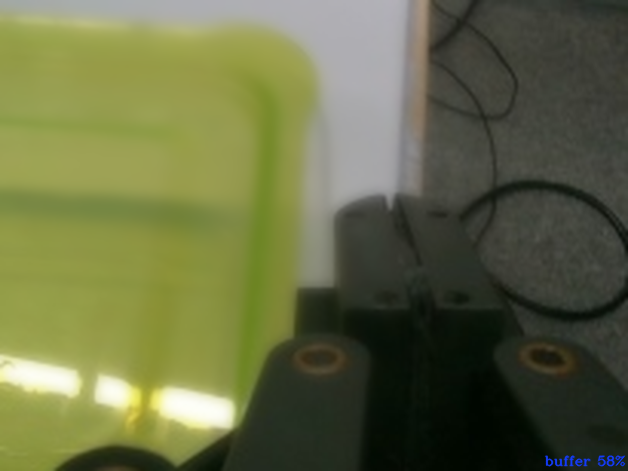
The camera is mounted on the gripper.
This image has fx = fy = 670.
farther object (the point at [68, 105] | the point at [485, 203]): point at [485, 203]
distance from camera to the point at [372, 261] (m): 0.090
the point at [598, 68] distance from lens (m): 0.918
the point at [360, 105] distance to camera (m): 0.200
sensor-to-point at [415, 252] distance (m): 0.093
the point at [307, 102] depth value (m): 0.197
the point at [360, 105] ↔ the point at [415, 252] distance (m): 0.115
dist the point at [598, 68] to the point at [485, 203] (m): 0.306
